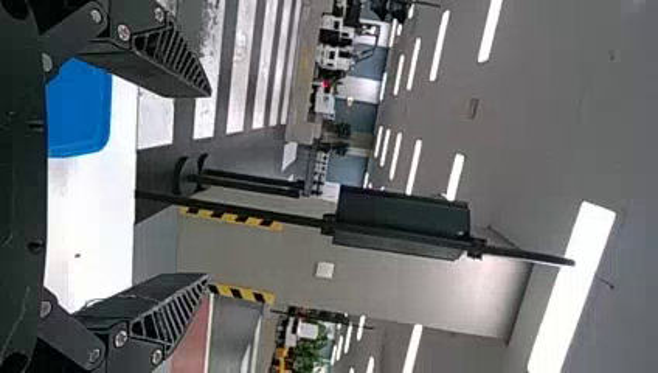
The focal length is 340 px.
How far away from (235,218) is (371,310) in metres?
1.237

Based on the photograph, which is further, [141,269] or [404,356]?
[404,356]

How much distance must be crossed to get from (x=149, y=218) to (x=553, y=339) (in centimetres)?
263.5

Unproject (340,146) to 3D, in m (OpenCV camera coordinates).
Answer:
(0.353, -1.224, 10.923)

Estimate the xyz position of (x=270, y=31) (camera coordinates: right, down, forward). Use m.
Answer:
(-0.731, -1.895, 4.150)

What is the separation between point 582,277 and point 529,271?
0.506m

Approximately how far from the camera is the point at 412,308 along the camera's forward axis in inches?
99.91

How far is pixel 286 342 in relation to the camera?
834.0 cm

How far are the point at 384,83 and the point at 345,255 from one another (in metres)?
9.144

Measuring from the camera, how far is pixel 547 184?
96.25 inches

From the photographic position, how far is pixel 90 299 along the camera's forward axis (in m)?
0.551

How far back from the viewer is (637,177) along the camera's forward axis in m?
1.721

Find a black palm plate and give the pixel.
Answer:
[22, 202]

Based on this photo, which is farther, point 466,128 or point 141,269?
point 466,128

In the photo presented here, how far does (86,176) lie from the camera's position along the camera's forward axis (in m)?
0.494

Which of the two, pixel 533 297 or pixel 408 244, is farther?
pixel 533 297

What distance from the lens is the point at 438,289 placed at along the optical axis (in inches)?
98.54

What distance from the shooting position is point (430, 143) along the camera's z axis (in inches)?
217.86
